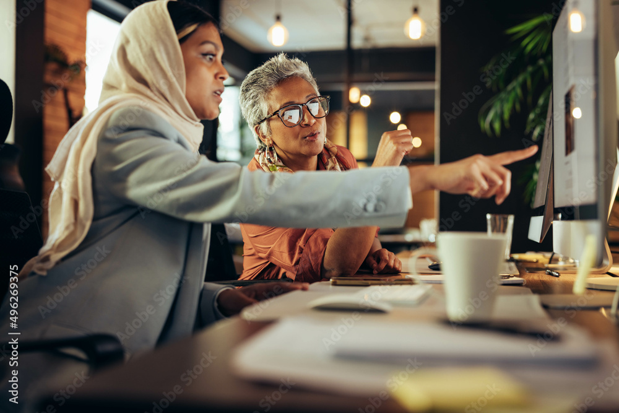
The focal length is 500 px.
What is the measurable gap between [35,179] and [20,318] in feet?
11.0

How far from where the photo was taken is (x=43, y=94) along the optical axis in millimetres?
3750

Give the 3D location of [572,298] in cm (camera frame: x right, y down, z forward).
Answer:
(42, 15, 80)

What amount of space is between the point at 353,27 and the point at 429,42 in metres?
1.10

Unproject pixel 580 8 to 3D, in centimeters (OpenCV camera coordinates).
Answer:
(41, -30, 75)

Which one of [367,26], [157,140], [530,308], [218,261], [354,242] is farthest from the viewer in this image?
[367,26]

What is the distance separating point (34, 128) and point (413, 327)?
13.0ft

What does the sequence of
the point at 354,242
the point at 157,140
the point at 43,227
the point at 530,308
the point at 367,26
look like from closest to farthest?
the point at 530,308 → the point at 157,140 → the point at 354,242 → the point at 43,227 → the point at 367,26

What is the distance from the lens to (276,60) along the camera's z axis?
68.7 inches

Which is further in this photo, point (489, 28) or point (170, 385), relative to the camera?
point (489, 28)

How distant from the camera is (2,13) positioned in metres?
3.53

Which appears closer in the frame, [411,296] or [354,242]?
[411,296]

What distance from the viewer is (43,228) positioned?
372 cm

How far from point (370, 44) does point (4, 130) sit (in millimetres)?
6334

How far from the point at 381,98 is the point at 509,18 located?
3.36 m

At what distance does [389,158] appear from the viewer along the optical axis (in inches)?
52.7

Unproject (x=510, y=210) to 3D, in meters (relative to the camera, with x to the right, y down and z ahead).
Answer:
(1.54, 0.03, 3.83)

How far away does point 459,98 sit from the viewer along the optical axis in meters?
4.04

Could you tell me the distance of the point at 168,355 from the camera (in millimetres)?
418

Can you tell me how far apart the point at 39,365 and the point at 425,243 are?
3.70m

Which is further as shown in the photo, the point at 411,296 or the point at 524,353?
the point at 411,296

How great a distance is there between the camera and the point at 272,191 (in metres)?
0.76

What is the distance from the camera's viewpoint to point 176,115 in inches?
40.3
